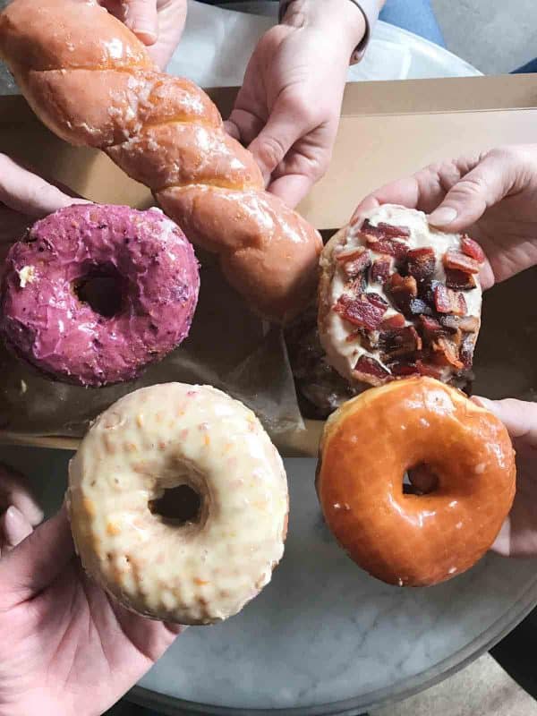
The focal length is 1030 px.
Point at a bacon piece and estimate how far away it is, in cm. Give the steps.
Location: (362, 310)
Opposite edges: (333, 306), (385, 312)
Size in the image = sqrt((385 - 333)^2 + (312 - 306)^2) = 52 px
Physical size: about 2.4 cm
Distance from the camera = focal length * physical size / size in the image = 1030 * 2.4 / 52 = 47.5 cm
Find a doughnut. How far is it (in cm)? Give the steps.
Location: (201, 490)
Opposite edges: (155, 385), (203, 623)
Size in the image = sqrt((203 - 155)^2 + (623 - 385)^2) = 243 px
Physical size: about 10.1 cm
Distance from the camera = focal length * physical size / size in the image = 1030 * 10.1 / 243 = 42.8 cm
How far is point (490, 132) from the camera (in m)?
0.56
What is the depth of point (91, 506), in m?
0.43
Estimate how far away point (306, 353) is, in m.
0.54
